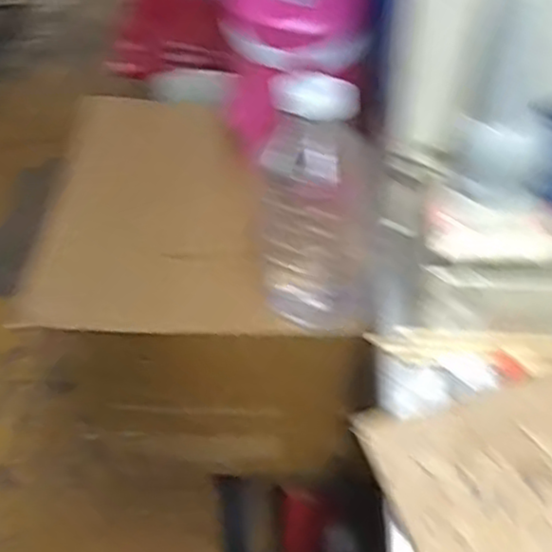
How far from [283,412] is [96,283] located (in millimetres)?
238

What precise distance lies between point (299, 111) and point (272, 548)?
828 millimetres

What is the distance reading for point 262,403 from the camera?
2.645ft

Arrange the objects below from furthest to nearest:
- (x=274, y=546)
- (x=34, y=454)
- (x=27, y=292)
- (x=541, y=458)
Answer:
1. (x=34, y=454)
2. (x=274, y=546)
3. (x=27, y=292)
4. (x=541, y=458)

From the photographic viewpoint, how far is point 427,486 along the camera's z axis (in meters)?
0.494

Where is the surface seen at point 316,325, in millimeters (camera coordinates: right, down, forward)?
(38, 45, 704)

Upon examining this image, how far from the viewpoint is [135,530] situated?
1.314 meters

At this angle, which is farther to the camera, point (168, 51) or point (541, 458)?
point (168, 51)

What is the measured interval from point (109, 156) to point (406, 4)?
460 millimetres

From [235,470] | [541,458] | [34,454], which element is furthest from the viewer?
[34,454]

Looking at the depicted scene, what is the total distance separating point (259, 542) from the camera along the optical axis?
1.204 meters

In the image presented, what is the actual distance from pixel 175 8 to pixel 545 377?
26.51 inches

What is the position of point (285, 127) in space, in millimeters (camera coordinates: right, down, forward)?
(8, -123, 610)

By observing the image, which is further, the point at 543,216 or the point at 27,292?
the point at 27,292

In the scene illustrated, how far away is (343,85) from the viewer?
0.589m

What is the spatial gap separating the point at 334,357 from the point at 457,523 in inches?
10.65

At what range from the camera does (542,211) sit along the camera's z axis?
0.523m

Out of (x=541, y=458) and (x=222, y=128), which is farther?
(x=222, y=128)

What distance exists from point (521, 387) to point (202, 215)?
1.349 feet

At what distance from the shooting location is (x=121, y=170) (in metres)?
0.844

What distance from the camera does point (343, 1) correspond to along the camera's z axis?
64.7cm

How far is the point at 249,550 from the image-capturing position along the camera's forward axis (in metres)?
1.203

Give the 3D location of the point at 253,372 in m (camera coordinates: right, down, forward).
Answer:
(-0.021, 0.094, 0.761)
